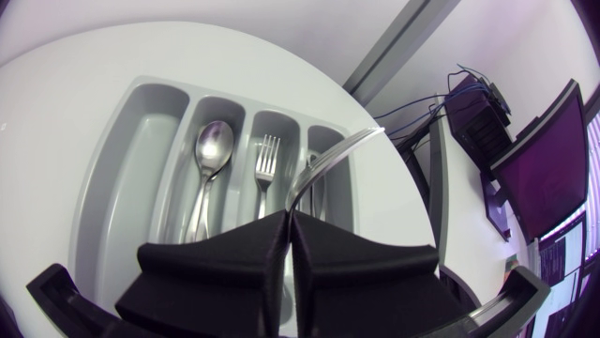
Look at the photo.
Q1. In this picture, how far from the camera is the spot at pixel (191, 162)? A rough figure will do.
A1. 23 cm.

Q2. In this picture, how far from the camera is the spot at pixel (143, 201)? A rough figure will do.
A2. 19 cm.

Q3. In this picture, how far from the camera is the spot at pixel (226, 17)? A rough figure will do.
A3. 42 cm.

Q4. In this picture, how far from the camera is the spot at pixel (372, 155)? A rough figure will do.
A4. 36 cm.

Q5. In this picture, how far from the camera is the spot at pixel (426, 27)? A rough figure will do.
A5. 27 cm.

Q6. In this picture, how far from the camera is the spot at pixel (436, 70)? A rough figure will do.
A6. 72 cm.

